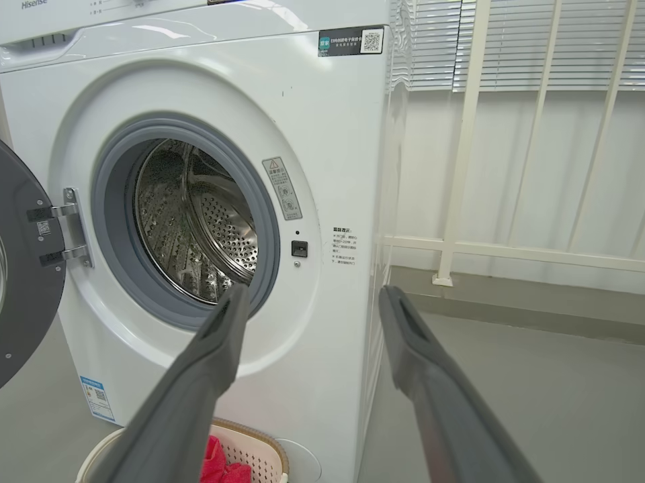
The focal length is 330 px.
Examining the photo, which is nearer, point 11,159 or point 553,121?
point 11,159

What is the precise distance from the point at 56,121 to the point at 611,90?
1421 millimetres

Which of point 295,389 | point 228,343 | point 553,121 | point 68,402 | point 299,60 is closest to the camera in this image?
point 228,343

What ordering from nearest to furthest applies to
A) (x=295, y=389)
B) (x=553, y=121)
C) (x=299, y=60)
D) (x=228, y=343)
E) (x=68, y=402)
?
1. (x=228, y=343)
2. (x=299, y=60)
3. (x=295, y=389)
4. (x=68, y=402)
5. (x=553, y=121)

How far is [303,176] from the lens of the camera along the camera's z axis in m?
0.415

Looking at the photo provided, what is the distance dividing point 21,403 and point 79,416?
0.186 m

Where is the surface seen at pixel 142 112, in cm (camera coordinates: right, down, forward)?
(-25.2, -18.1, 46.0)

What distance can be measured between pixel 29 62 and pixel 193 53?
291mm

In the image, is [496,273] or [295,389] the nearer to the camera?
[295,389]

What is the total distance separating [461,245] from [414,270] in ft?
0.764

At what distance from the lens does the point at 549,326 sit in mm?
1151

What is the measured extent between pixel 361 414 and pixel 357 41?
1.616ft

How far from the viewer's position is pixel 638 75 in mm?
1104

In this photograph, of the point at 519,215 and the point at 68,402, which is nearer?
the point at 68,402

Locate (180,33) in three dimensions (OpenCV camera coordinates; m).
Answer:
(-0.170, -0.249, 0.402)

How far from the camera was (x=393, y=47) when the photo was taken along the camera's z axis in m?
0.365

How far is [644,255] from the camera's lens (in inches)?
48.06

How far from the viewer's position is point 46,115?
0.488 m

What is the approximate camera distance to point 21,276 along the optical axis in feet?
1.545

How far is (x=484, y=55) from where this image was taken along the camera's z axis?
3.871ft

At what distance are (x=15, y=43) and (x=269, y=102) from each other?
42.9cm

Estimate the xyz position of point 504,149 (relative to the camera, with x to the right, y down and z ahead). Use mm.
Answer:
(678, -342, 1289)

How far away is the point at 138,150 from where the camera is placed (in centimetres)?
51.2
